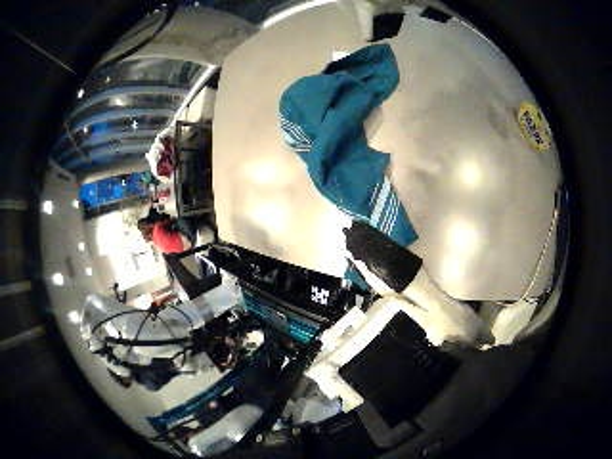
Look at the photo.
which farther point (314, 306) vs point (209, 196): point (209, 196)
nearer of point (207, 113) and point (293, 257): point (293, 257)
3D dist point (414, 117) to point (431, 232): 20.8 centimeters
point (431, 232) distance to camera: 20.5 centimeters
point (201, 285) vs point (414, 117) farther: point (201, 285)
